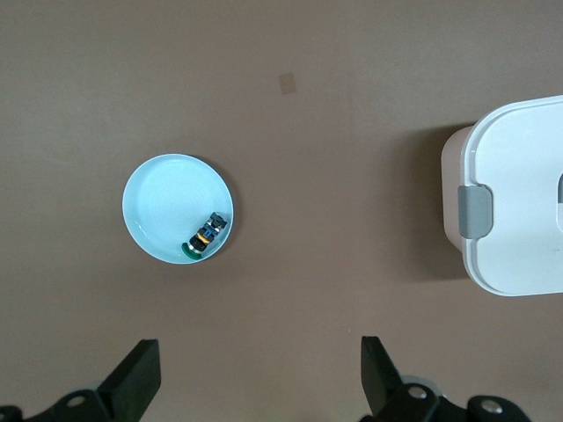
Q: On which side, left or right, of the fingers is the green-capped switch @ <208, 236>?
A: left
Q: Before approaching the box @ <518, 194>, how far must I move horizontally and vertically to be lined up, in inches?
A: 11.0 inches to the right and 2.6 inches up
Q: If we only count the gripper's forward direction, how far is the green-capped switch @ <208, 236> from the fingertips, in inches?
A: approximately 15.1 inches
Q: How deep is the box @ <518, 194> relative to the fingertips, in the gripper's pointing direction, in inches?
A: approximately 9.1 inches
